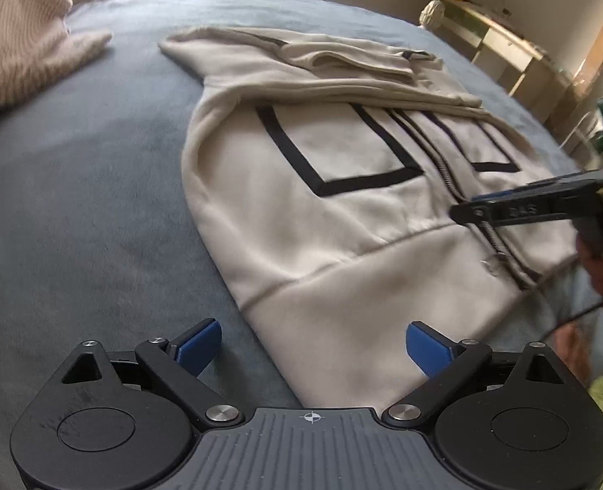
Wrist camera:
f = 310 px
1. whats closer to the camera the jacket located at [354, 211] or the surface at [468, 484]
The surface at [468, 484].
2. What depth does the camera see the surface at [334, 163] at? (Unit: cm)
24.2 centimeters.
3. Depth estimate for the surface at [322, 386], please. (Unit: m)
0.143 meters.
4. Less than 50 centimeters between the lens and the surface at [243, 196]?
Yes.
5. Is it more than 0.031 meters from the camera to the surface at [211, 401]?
Yes.
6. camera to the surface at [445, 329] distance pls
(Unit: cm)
17.6 centimeters.
